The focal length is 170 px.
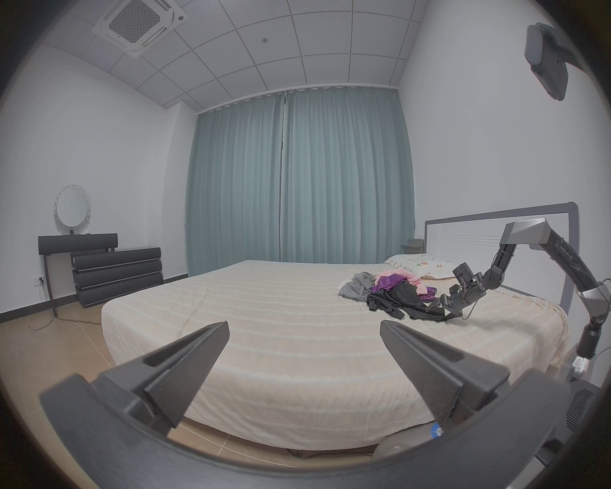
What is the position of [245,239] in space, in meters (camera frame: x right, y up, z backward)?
(-0.797, 0.064, -2.145)

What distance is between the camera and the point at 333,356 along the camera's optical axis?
359 mm

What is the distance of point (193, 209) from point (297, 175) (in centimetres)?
169.4

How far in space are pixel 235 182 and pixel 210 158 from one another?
697mm

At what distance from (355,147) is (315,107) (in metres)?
0.839

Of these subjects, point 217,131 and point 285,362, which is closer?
point 285,362

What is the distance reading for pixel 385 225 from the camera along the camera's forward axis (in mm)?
1901

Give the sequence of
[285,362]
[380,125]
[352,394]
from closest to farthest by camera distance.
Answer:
1. [352,394]
2. [285,362]
3. [380,125]

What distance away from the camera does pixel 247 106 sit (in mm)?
2039

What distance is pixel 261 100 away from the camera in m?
2.002

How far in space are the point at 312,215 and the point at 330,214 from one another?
209 mm

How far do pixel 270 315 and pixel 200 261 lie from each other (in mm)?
2284

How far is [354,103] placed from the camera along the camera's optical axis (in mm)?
1808

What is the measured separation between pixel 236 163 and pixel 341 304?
2.303m

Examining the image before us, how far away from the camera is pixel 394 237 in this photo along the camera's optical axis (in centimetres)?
190.3

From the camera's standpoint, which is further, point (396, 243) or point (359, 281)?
point (396, 243)

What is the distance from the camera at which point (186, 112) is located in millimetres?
1908

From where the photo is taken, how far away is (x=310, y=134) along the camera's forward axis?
6.329 feet

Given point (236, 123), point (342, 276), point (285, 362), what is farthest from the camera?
point (236, 123)

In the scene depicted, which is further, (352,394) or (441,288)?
(441,288)

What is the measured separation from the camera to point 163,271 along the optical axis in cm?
189.4

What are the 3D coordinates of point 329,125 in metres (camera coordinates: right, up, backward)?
(0.324, 1.578, -1.886)

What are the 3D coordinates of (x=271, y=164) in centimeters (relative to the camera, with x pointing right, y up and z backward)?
(-44.3, 106.3, -202.7)
